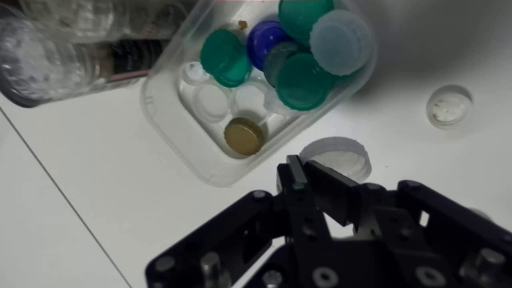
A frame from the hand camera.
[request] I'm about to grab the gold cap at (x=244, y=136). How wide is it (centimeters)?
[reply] ~3.7cm
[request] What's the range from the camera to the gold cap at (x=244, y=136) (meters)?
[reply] ~0.252m
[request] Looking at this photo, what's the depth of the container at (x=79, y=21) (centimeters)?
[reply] ~14.4cm
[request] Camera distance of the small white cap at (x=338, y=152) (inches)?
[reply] ~6.5in
